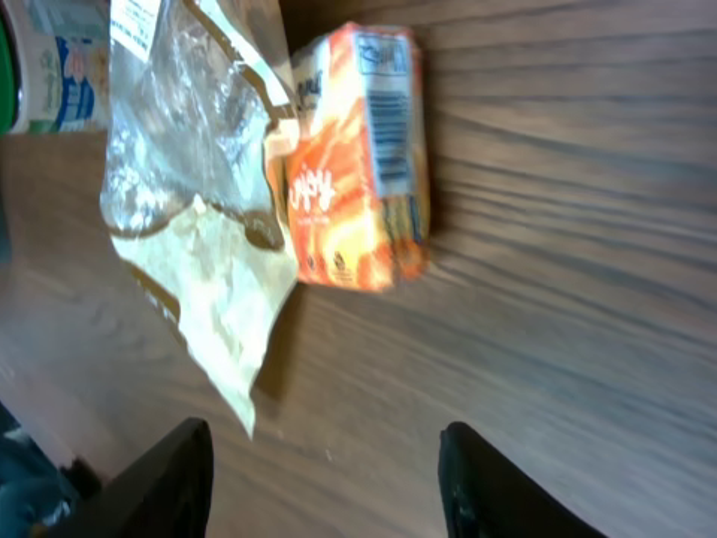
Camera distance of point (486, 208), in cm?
15.4
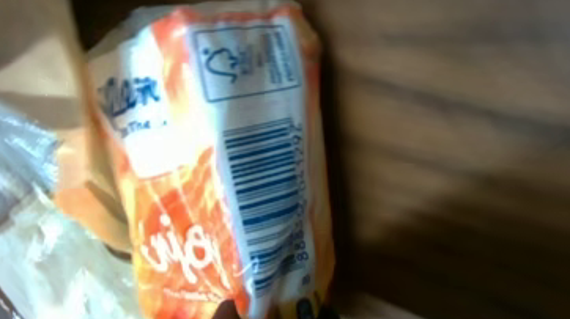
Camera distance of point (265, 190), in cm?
8.0
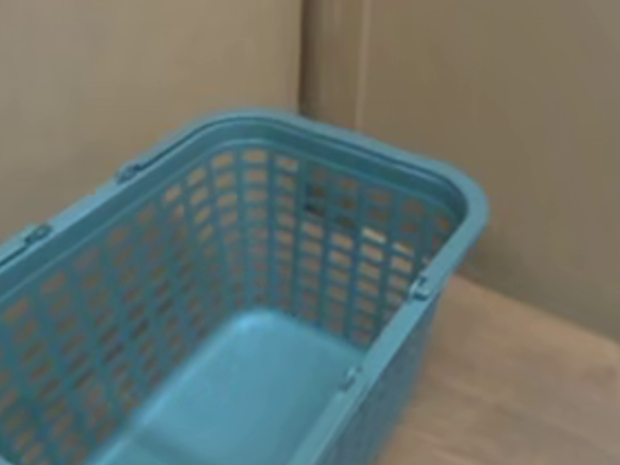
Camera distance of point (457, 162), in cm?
89.8
